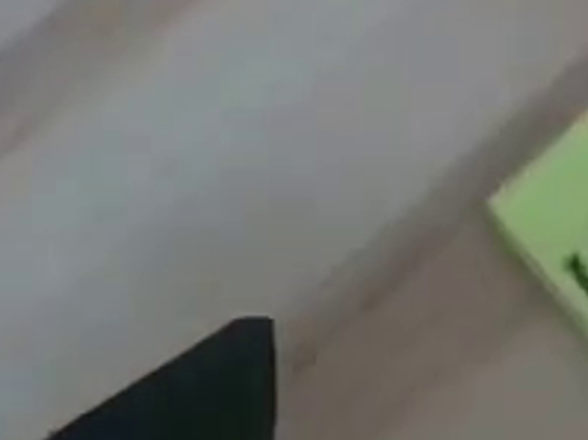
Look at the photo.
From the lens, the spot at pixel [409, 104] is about 12.1 centimetres away.
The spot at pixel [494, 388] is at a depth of 12.0 centimetres.
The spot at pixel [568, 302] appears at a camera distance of 11.8 centimetres.
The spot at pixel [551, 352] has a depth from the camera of 12.1 centimetres.
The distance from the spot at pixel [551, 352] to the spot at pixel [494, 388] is 0.9 centimetres.
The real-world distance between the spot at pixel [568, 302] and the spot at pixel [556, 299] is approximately 0.2 centimetres.
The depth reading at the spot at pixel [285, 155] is 12.0 centimetres.
